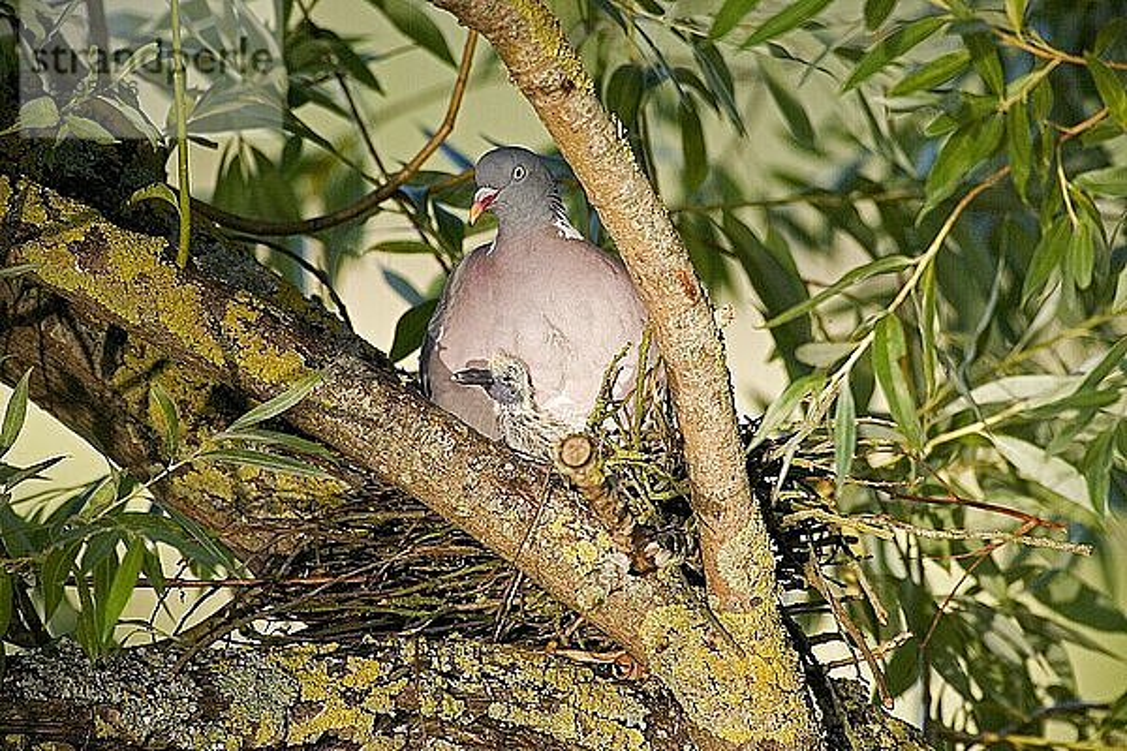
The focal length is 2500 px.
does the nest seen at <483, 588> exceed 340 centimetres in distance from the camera No.
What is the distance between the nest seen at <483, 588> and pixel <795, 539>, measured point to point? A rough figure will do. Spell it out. Nineteen centimetres.
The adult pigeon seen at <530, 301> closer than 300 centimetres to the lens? Yes.
